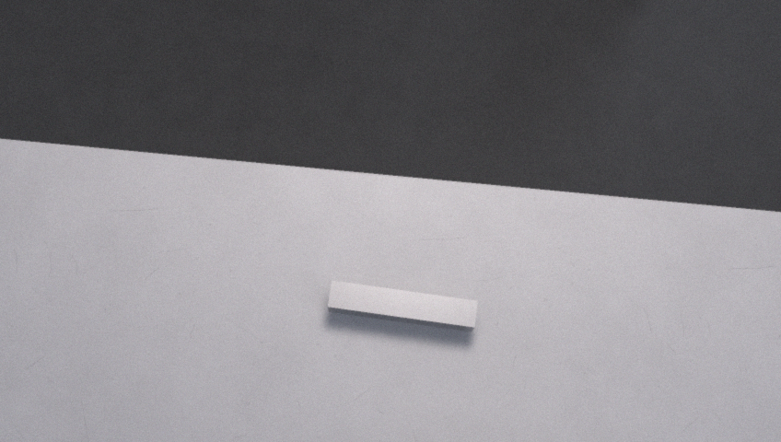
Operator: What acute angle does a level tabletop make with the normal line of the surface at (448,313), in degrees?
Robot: 90
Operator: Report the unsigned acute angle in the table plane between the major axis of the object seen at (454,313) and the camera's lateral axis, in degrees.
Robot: 8
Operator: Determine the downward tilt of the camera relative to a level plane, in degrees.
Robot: 72
